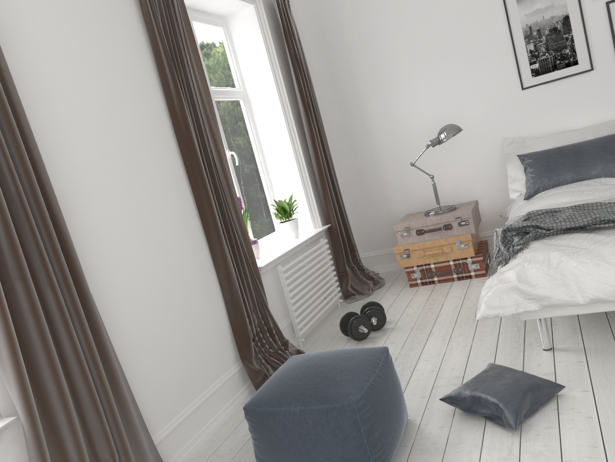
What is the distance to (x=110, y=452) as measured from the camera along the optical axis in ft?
6.69

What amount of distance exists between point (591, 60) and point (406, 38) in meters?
1.52

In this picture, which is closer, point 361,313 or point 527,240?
point 527,240

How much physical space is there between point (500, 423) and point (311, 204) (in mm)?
2757

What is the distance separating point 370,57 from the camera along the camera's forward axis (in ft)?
16.2

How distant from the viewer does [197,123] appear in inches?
126

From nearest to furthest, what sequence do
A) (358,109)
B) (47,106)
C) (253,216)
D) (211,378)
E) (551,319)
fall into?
(47,106) < (211,378) < (551,319) < (253,216) < (358,109)

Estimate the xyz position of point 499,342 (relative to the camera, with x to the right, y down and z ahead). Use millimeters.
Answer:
(1089, 630, 3012)

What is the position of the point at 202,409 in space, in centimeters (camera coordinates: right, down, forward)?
(-56, 95, 284)

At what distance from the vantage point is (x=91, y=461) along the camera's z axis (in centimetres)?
204

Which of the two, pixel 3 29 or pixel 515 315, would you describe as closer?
pixel 3 29

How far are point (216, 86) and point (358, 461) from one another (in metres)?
3.16

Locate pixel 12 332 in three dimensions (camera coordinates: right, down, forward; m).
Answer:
(-1.00, 0.34, 1.80)

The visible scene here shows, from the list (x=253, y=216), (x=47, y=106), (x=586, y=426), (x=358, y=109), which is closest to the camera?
(x=586, y=426)

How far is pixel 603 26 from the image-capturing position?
420cm

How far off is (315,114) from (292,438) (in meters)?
3.26

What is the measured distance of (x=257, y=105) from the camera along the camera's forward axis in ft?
15.0

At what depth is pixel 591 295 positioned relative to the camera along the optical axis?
97.2 inches

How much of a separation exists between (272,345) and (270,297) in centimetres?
46

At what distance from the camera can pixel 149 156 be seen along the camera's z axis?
284 centimetres

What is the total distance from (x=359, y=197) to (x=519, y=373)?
3112 mm

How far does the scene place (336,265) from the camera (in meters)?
4.71

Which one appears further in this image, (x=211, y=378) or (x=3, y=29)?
(x=211, y=378)
